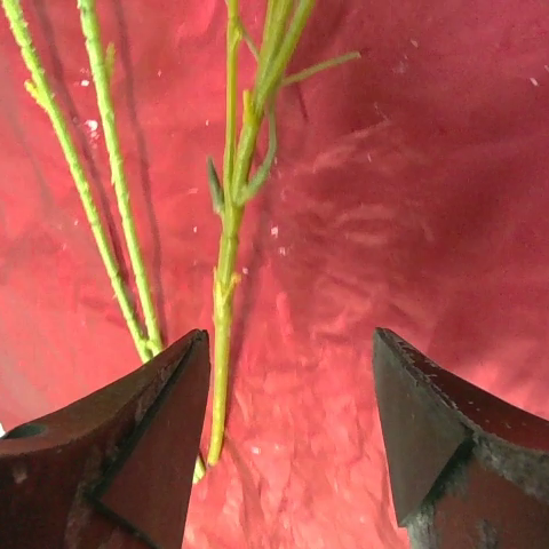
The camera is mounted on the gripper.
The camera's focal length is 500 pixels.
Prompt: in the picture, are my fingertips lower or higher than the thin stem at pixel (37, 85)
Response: Lower.

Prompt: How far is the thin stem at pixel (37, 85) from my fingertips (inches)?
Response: Roughly 6.1 inches.

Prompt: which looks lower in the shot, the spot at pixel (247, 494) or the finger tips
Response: The spot at pixel (247, 494).

